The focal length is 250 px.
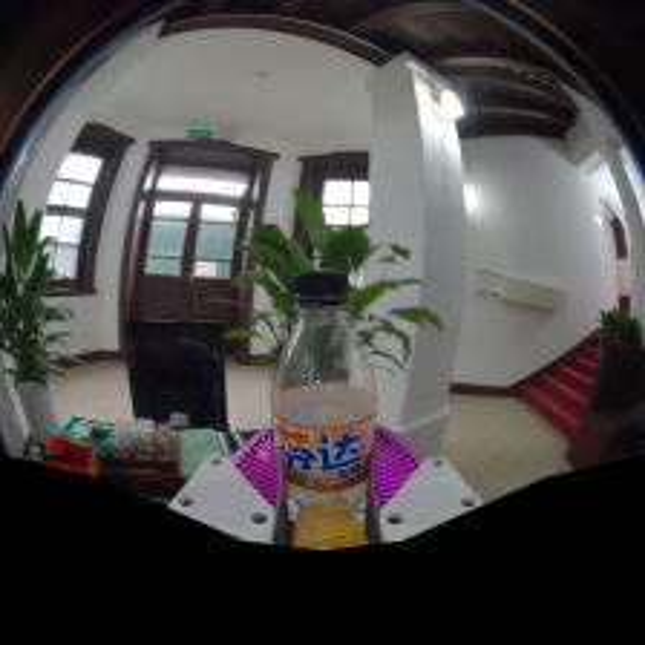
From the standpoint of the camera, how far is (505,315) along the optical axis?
2.583 metres

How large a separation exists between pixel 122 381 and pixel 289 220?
334.5 centimetres

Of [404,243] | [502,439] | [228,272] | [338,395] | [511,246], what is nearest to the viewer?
[338,395]

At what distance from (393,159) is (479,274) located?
2.279 m

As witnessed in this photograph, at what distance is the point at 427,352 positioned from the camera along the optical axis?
1.220m

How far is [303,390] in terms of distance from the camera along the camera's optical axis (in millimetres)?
99

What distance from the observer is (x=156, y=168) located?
2.737 meters

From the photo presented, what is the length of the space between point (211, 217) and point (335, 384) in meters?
4.124

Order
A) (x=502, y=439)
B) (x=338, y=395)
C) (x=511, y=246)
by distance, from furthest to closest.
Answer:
(x=511, y=246) → (x=502, y=439) → (x=338, y=395)

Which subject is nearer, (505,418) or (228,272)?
(505,418)

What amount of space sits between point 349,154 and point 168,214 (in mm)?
3060

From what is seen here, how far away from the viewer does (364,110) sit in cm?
251.1

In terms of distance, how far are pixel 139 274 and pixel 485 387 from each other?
202.89 inches

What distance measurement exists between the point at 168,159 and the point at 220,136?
3.101ft

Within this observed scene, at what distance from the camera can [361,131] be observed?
10.057 ft

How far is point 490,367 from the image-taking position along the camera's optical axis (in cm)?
271.7

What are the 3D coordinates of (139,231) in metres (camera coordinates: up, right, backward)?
(1.332, -2.751, -2.802)

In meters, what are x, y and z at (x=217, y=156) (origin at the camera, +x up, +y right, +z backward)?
(2.623, -1.705, -3.103)

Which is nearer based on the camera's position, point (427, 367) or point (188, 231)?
point (427, 367)

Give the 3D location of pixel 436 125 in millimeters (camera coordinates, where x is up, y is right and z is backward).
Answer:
(1278, 732, -1119)

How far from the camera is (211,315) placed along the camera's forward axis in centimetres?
364.4

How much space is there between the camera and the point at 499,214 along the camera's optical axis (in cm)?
248.1

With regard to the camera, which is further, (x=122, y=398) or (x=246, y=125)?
(x=246, y=125)
